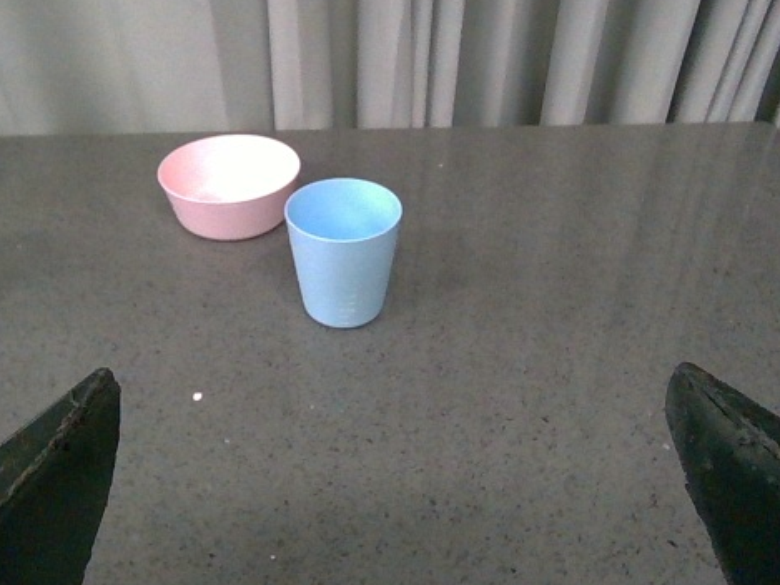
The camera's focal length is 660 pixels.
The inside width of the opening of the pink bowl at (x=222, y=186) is 4.3in.
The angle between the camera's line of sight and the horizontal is 39°.
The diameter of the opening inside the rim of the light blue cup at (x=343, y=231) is 2.8in.
